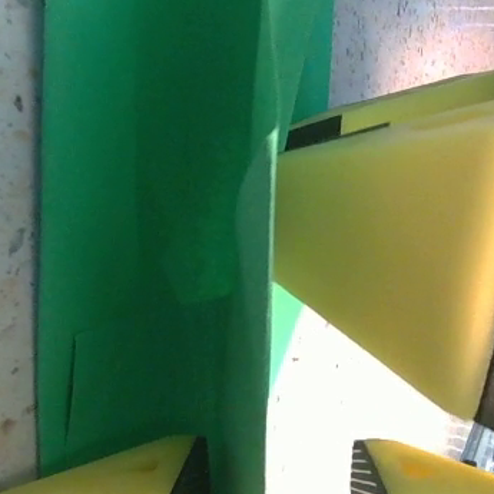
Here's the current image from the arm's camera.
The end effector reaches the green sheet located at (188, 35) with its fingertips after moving fifteen millimetres to the left, sixty-four millimetres up and twenty-eight millimetres forward.
